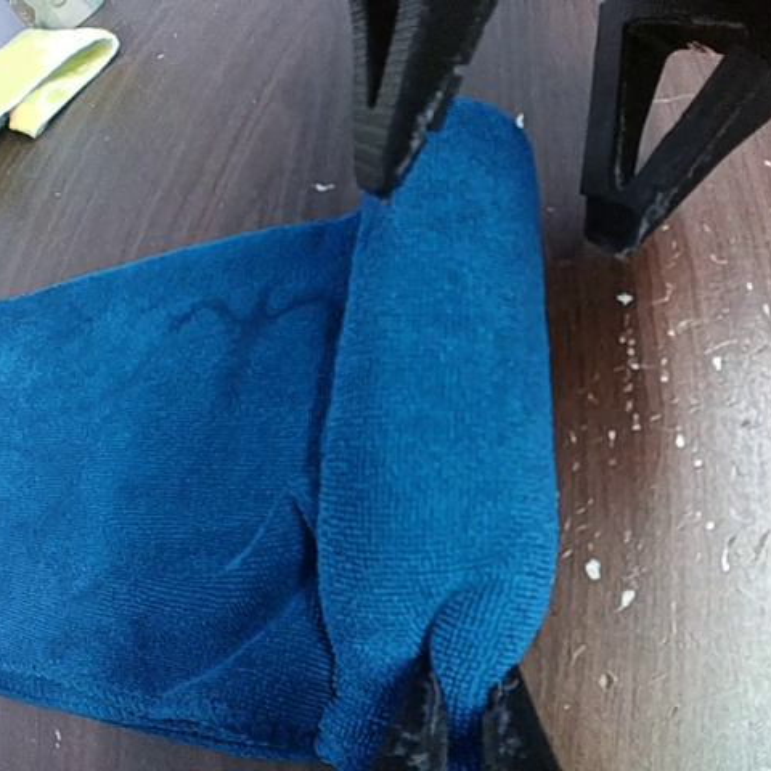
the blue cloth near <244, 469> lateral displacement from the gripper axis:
Left: 53 millimetres
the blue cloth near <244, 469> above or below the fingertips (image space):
Above
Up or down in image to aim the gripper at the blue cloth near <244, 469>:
Up
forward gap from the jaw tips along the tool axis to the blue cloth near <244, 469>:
41 millimetres
